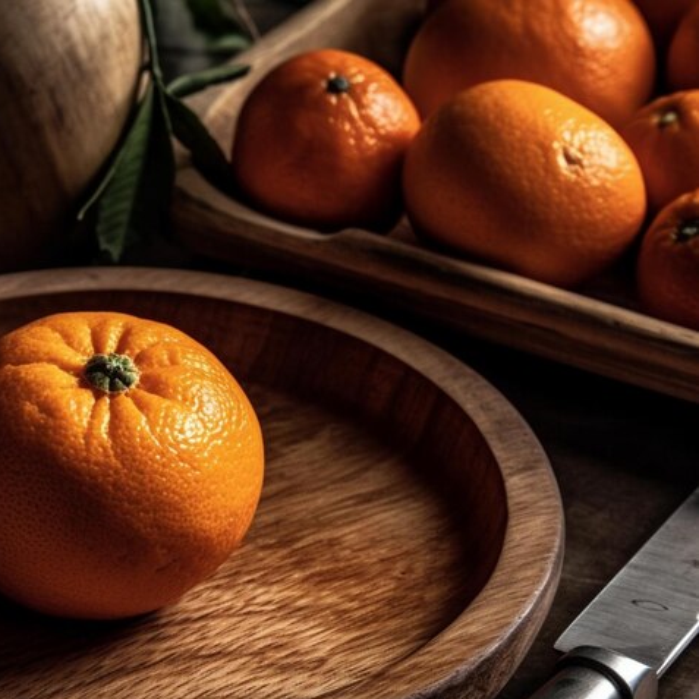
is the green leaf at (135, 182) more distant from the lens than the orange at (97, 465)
yes
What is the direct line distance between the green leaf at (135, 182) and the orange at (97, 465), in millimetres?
About 204mm, straight-line.
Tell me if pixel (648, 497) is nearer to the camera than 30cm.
no
